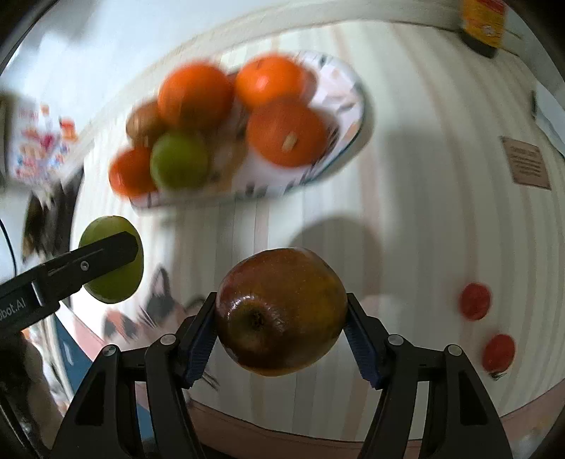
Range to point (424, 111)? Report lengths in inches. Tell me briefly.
In this image, the depth of point (424, 111) is roughly 5.2 in.
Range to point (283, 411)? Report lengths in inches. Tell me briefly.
In this image, the depth of point (283, 411) is roughly 5.7 in.
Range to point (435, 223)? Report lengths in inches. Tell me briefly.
In this image, the depth of point (435, 223) is roughly 4.9 in.
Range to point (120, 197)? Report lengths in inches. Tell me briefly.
In this image, the depth of point (120, 197) is roughly 10.3 in.
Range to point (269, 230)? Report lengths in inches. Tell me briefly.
In this image, the depth of point (269, 230) is roughly 6.6 in.
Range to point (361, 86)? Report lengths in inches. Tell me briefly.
In this image, the depth of point (361, 86) is roughly 6.1 in.
